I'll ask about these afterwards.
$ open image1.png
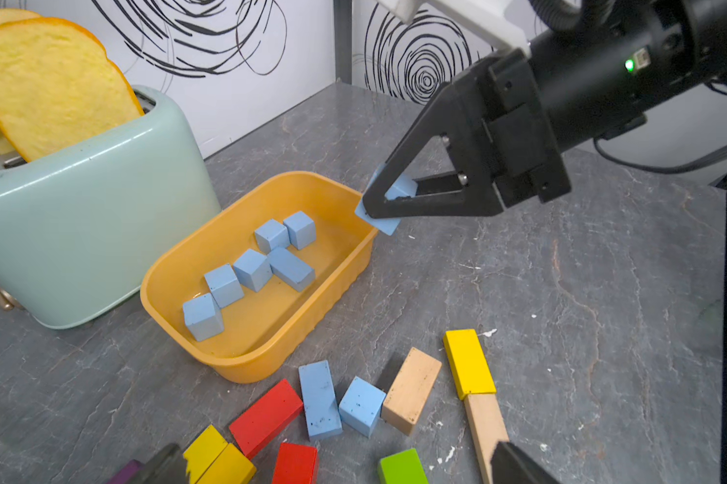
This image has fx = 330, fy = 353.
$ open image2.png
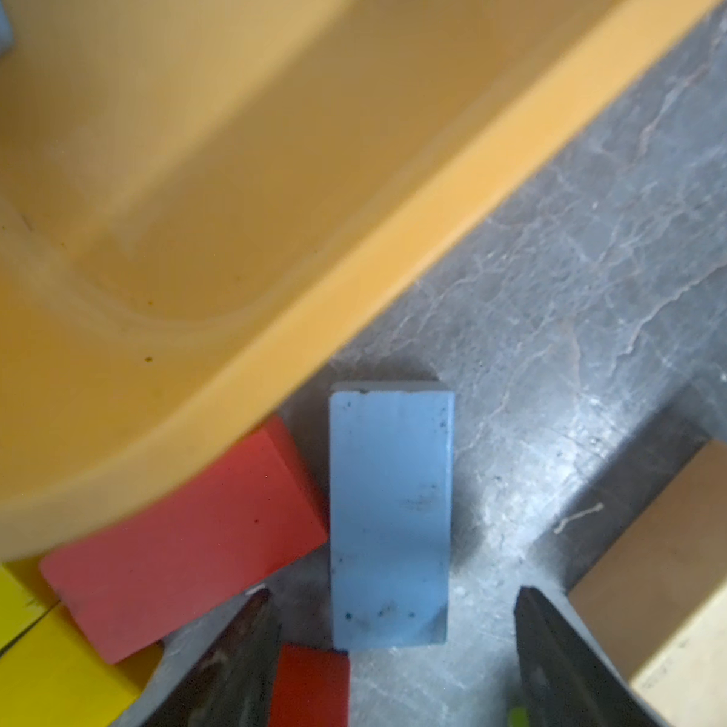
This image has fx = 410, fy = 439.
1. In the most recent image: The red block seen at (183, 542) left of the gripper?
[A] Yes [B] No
A
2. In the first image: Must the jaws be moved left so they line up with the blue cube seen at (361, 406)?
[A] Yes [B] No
B
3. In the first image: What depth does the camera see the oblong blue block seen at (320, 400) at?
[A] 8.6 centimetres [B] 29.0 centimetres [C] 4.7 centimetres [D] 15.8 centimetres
B
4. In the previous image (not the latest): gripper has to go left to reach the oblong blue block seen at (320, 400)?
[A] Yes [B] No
A
